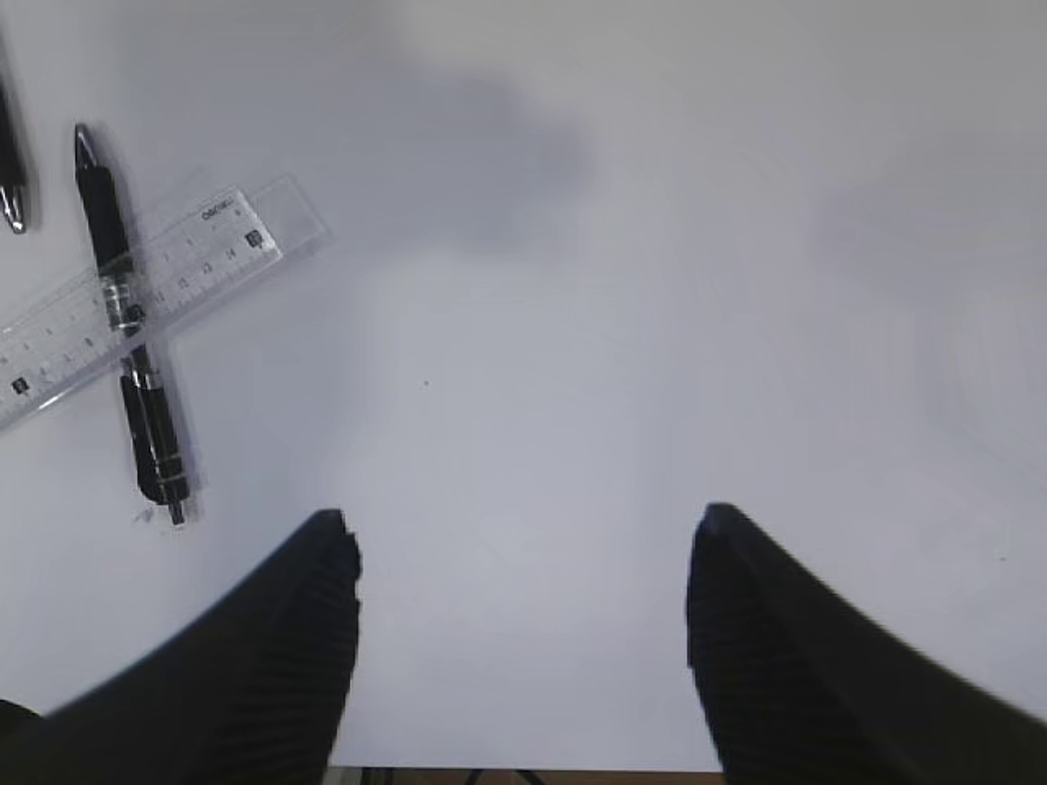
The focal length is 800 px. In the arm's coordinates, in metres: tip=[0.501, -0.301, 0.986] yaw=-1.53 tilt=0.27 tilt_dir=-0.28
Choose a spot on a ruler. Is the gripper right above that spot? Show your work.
Ruler: pixel (59, 344)
Where the gripper would land: (466, 339)
Error right in the picture ≈ -0.145 m
Error up in the picture ≈ 0.002 m
Picture right, in the arm's axes = (cos(yaw), sin(yaw)) = (cos(-1.53), sin(-1.53)) = (0.041, -0.999)
Picture up, in the arm's axes = (-sin(yaw), cos(yaw)) = (0.999, 0.041)
Move = error right × picture right + error up × picture up = -0.145 × (0.041, -0.999) + 0.002 × (0.999, 0.041) = (-0.004, 0.145) m
Target = tip + move = (0.501, -0.301) + (-0.004, 0.145) = (0.497, -0.156) m
Distance to move = √((-0.004)² + 0.145²) = 0.145 m
Lined up (within 0.02 m)? 0.145 ≥ 0.02, so no
